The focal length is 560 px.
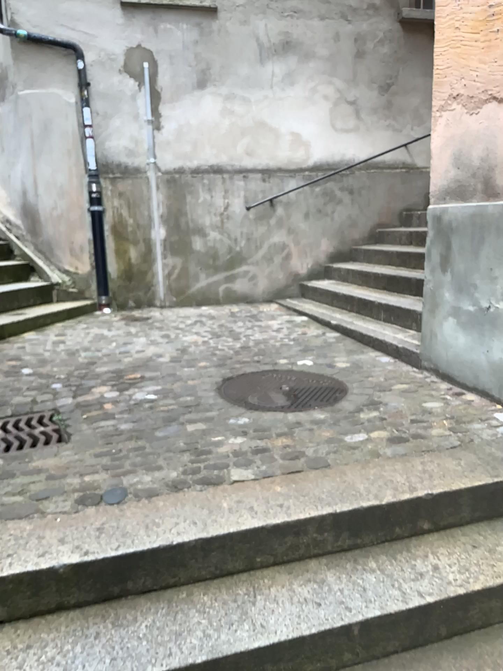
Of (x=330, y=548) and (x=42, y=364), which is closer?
(x=330, y=548)

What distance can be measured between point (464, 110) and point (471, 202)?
1.50 ft

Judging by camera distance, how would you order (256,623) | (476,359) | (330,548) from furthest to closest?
(476,359) → (330,548) → (256,623)

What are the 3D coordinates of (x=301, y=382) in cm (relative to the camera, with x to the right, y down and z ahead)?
(29, 31, 324)

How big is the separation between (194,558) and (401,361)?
2207mm

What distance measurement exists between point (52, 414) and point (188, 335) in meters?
1.67

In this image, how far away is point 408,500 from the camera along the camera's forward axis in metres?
1.94

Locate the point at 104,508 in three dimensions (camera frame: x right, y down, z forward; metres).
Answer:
(-0.49, 0.61, 1.89)

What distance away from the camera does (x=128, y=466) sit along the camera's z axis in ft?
7.24

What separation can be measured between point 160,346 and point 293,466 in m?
2.13

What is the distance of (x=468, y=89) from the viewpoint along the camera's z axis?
2.80m

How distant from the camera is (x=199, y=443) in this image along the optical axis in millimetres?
2434

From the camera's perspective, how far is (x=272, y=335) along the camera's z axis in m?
4.34

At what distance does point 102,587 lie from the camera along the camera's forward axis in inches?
64.8

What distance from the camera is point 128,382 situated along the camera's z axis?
332cm

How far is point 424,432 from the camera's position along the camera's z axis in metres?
2.48

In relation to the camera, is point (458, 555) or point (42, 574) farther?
point (458, 555)

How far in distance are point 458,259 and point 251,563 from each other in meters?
1.95

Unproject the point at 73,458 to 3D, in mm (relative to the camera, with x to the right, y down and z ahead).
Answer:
(-720, 531, 2295)

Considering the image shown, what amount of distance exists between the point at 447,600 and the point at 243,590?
0.61 meters

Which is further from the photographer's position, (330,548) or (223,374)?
(223,374)

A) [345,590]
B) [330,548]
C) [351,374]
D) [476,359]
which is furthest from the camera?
[351,374]

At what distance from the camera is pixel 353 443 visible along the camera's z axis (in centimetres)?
240
